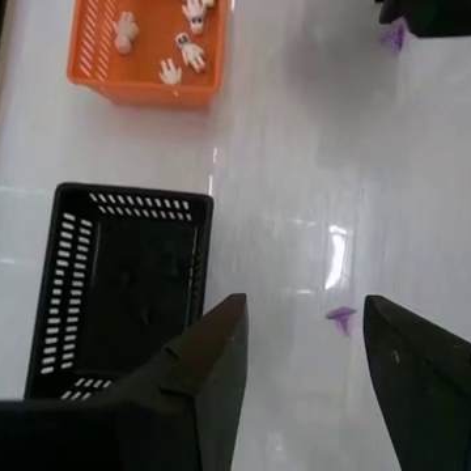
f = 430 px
If the goal is to get the orange basket at 96,18 farther from the photo's vertical midline, should I tap its right or left side?

right

If this photo were printed as a transparency, would the black basket at 122,296 appear on the right or left when viewed face-up?

left

